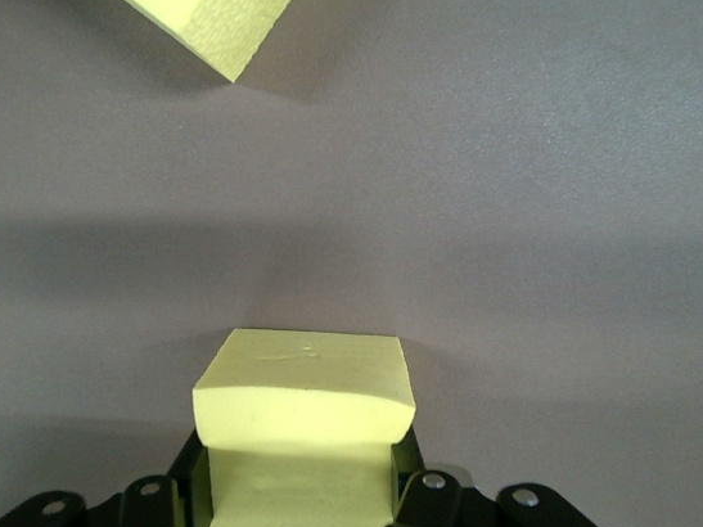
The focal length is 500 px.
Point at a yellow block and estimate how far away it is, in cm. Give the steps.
Position in the image: (301, 411)
Edge pixels: (206, 446), (390, 446)
Span in the image = 390 − 206 = 184 px
Actual span ≈ 5.0 cm
Distance from the camera = focal length × actual span ÷ span in the image = 500 × 5.0 ÷ 184 = 13.6 cm
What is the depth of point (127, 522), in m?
0.100
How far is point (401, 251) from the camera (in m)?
0.185
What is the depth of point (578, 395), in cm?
19.0
